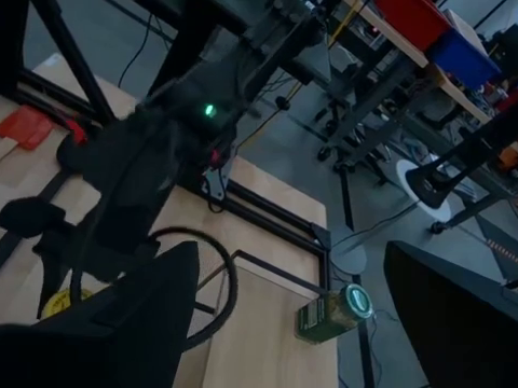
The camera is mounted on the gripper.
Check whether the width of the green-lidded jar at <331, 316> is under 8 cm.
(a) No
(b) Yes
(b) Yes
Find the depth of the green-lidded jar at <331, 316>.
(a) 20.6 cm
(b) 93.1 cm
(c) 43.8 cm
(c) 43.8 cm
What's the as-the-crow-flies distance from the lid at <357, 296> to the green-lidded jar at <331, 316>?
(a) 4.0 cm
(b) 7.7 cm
(a) 4.0 cm
